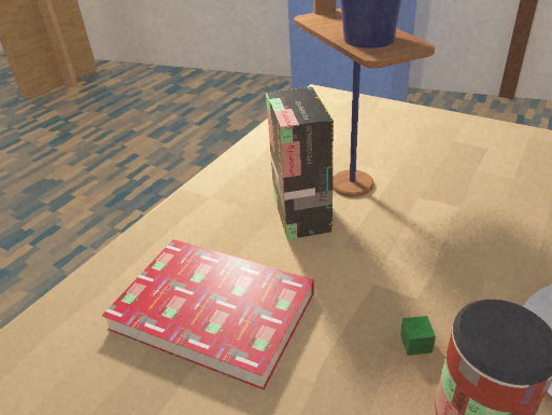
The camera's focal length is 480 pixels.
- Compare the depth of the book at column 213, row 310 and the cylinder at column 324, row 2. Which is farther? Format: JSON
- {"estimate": "cylinder"}
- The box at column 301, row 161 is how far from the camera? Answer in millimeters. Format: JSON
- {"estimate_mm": 538}
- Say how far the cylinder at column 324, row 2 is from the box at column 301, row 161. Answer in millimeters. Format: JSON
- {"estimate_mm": 221}
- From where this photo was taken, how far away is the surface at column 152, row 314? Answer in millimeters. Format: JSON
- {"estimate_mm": 496}
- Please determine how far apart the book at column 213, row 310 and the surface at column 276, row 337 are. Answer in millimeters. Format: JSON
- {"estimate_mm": 73}
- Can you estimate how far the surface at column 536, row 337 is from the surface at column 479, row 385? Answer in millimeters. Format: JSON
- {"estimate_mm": 54}
